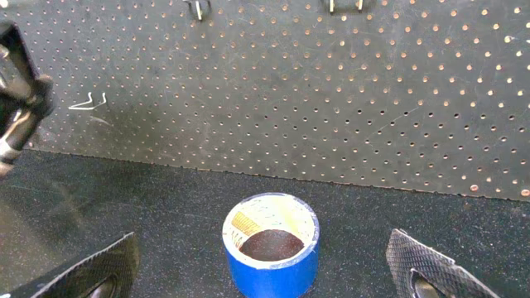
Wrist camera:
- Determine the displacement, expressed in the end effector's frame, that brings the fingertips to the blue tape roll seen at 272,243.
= 6 mm to the right / 153 mm down / 138 mm forward
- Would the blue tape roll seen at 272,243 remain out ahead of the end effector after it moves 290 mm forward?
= Nope
